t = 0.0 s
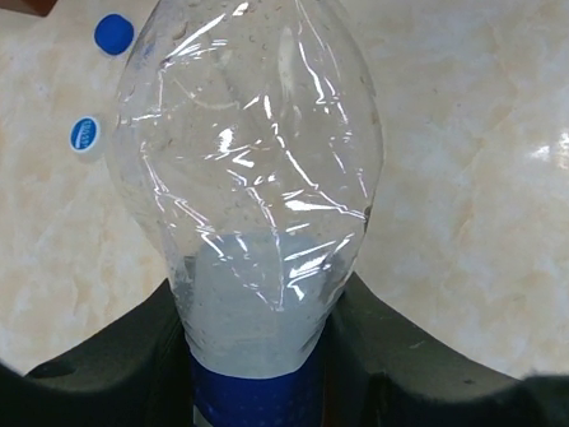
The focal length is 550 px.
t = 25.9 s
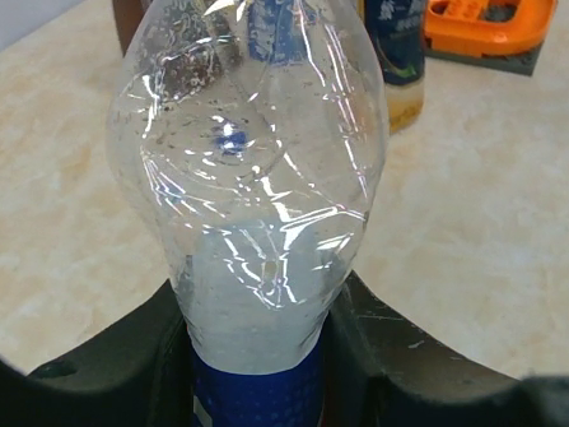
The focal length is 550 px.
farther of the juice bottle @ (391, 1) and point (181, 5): The juice bottle @ (391, 1)
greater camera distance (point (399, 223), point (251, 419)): Point (399, 223)
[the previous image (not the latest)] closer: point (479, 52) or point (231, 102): Point (231, 102)
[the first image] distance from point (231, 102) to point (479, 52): 26.4 cm
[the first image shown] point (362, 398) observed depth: 8.5 cm
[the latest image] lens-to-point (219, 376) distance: 9.9 cm
